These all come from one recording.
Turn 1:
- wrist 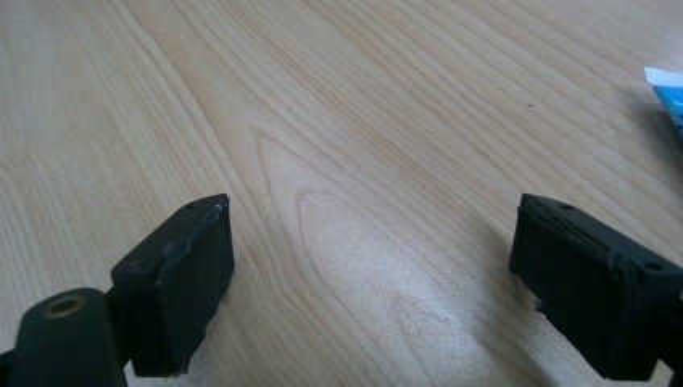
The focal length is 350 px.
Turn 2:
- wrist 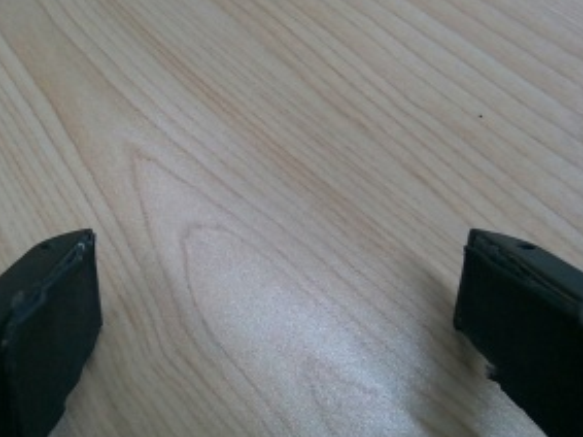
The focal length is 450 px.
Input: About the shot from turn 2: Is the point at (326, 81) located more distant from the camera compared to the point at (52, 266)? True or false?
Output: true
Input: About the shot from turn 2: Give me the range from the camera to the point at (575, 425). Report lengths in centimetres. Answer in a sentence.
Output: I'd estimate 7.0 cm.
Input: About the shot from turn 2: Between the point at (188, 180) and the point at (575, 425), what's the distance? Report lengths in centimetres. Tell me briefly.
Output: Somewhere around 9.4 cm.
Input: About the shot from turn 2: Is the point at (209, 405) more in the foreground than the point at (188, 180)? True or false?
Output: true
